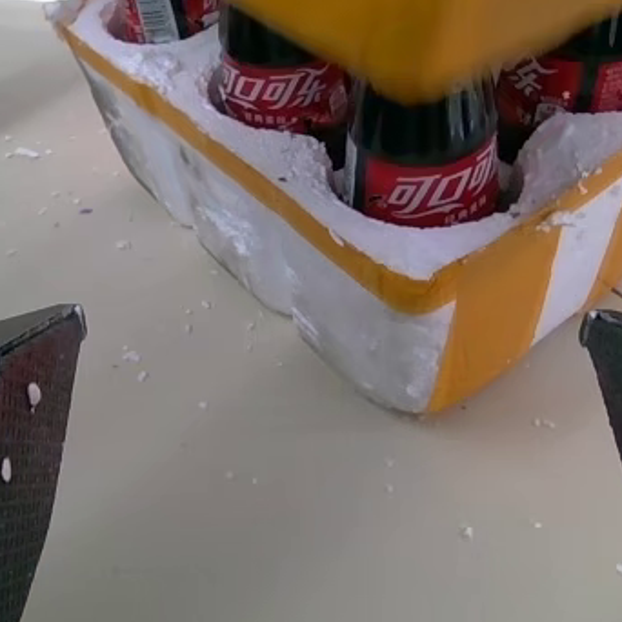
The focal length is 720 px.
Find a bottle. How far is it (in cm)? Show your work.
Pixel: (599, 71)
Endpoints: (565, 43), (601, 111)
Size in pixels = √((601 − 565)² + (111 − 43)²) = 77 px
Real size ≈ 2.7 cm
Distance from the camera = focal length × real size ÷ size in pixels = 720 × 2.7 ÷ 77 = 25.2 cm
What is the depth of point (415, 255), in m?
0.216
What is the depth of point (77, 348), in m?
0.101
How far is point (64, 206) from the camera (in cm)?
41.3
